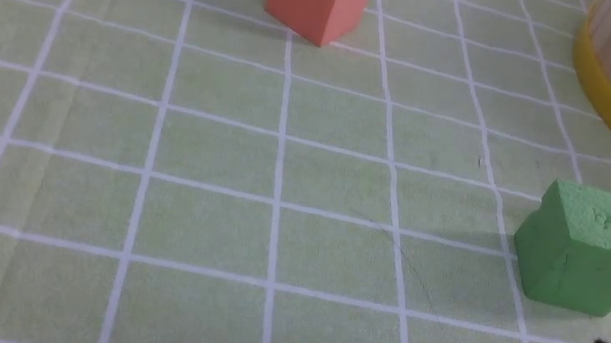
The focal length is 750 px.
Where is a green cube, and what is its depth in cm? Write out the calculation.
Location: (582, 241)
Endpoints: (568, 309), (599, 190)
Span in the image = sqrt((599 - 568)**2 + (309 - 190)**2) = 123 px
True span ~ 4.7 cm
Distance = focal length * true span / span in the image = 750 * 4.7 / 123 = 28.7 cm
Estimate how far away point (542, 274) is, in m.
0.28
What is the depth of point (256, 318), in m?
0.24
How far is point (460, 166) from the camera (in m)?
0.33
